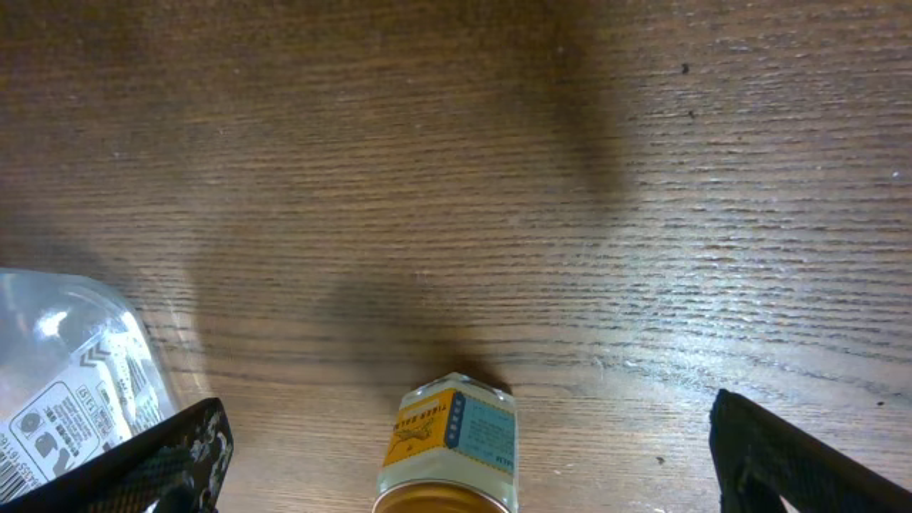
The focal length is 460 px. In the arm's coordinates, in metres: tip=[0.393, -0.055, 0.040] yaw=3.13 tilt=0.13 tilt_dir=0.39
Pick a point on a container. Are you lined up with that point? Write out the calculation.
Container: pixel (448, 472)
Going straight down, the gripper lands at: (473, 292)
Gap right in the image: about -0.002 m
Gap up in the image: about -0.032 m
Image right, in the arm's axes = (cos(yaw), sin(yaw)) = (cos(3.13), sin(3.13)) = (-1.000, 0.012)
Image up, in the arm's axes = (-sin(yaw), cos(yaw)) = (-0.012, -1.000)
Move = gap right * image right + gap up * image up = -0.002 * (-1.000, 0.012) + (-0.032) * (-0.012, -1.000) = (0.002, 0.032) m
Goal = tip + move = (0.393, -0.055) + (0.002, 0.032) = (0.395, -0.023) m
Length of the move = sqrt(0.002^2 + 0.032^2) = 0.032 m
Lined up (within 0.02 m)? 0.032 >= 0.02, so no
